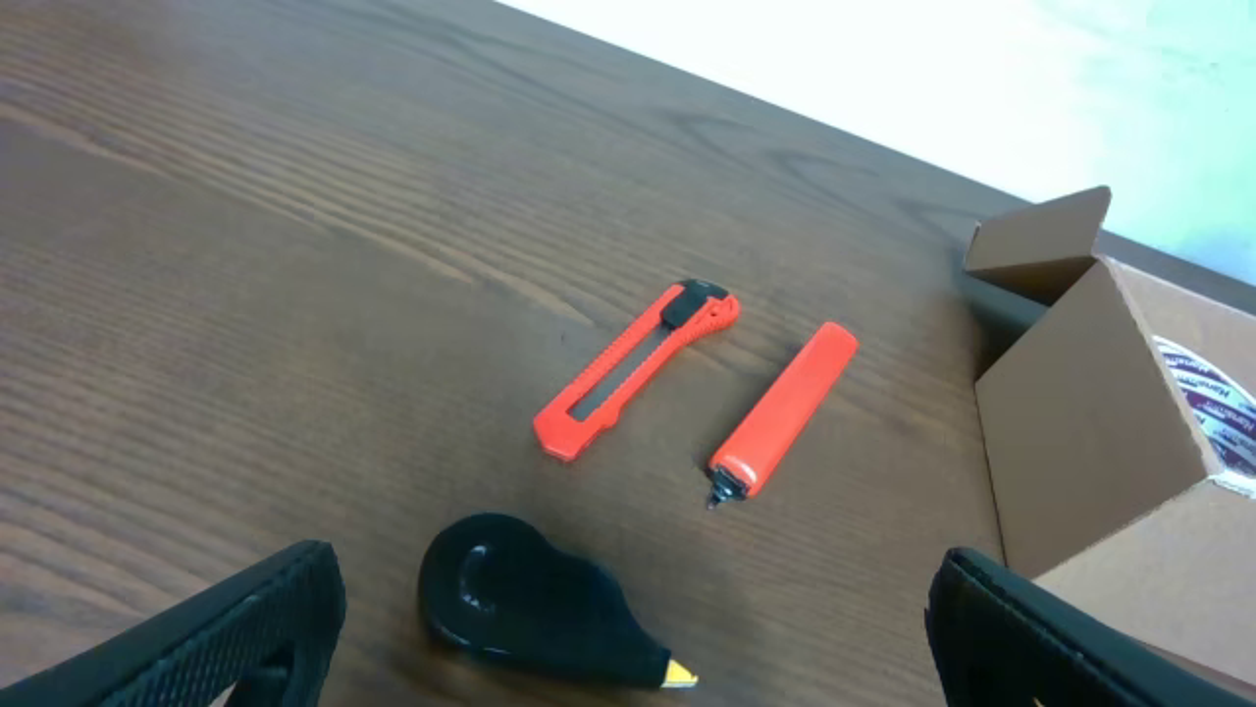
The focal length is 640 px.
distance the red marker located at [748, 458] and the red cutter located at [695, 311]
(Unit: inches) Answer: about 3.8 inches
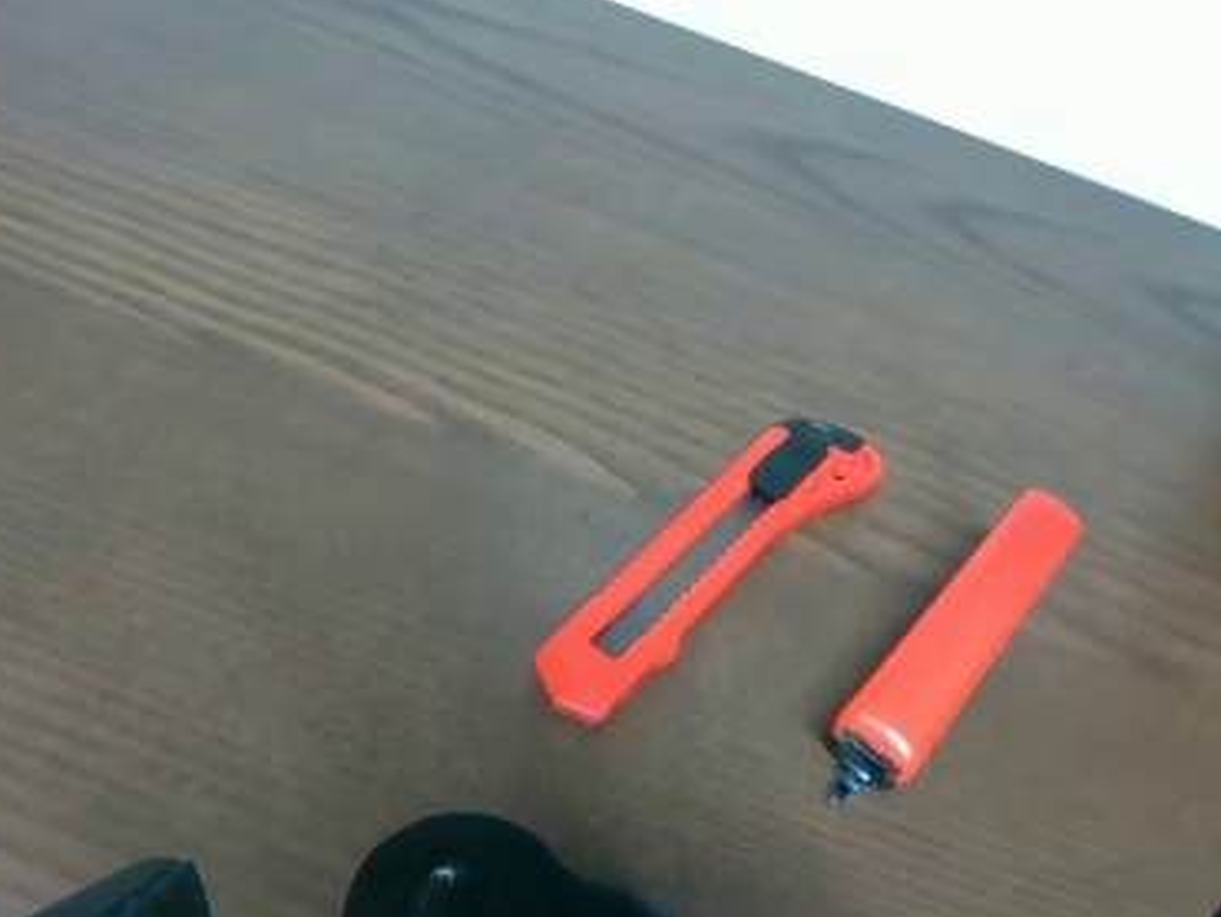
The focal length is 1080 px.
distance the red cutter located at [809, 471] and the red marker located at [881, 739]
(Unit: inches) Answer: about 3.9 inches
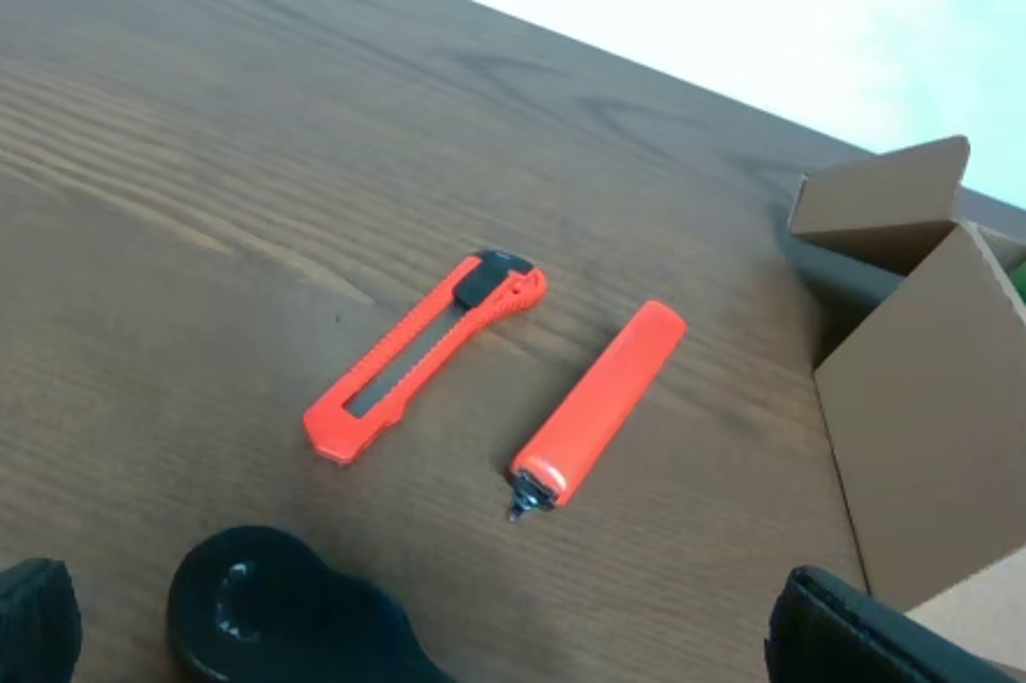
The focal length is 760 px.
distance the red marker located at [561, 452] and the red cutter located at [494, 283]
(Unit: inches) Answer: about 3.8 inches
